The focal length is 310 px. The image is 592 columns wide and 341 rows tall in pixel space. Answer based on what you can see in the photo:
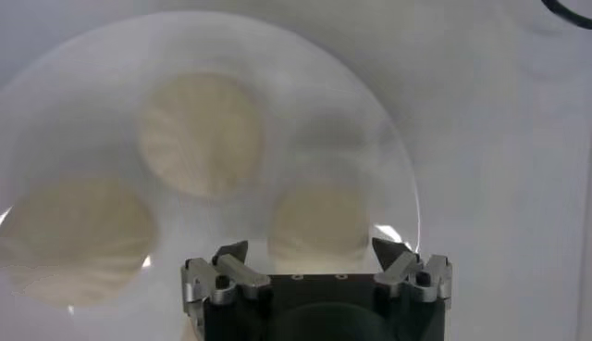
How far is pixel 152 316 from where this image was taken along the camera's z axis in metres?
0.217

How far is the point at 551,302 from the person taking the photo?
0.324 meters

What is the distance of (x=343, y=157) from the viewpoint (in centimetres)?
24.1

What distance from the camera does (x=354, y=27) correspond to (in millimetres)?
250

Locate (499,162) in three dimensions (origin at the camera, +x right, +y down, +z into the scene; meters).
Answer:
(0.196, -0.013, 0.294)

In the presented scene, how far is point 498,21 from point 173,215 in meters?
0.336

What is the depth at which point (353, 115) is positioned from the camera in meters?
0.233

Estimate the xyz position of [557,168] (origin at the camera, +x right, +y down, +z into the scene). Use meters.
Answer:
(0.269, -0.008, 0.314)

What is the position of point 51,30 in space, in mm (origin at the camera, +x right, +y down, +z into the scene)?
(-161, -95, 196)

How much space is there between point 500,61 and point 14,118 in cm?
38.5

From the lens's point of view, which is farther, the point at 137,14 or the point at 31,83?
the point at 137,14

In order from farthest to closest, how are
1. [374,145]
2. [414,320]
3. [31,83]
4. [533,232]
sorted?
[533,232] > [374,145] > [31,83] > [414,320]

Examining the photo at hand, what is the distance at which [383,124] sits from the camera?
236mm

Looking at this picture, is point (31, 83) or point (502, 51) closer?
point (31, 83)

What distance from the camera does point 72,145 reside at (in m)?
0.193

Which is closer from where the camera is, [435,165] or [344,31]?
[344,31]

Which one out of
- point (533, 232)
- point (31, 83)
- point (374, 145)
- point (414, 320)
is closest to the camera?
point (414, 320)

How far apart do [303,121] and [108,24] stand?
5.85 inches

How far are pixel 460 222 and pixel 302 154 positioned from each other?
169 mm

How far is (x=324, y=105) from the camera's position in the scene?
0.752 feet

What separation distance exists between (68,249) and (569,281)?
0.464 metres

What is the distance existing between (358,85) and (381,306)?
15.2 centimetres

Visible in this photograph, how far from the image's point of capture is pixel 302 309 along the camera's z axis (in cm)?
13.6
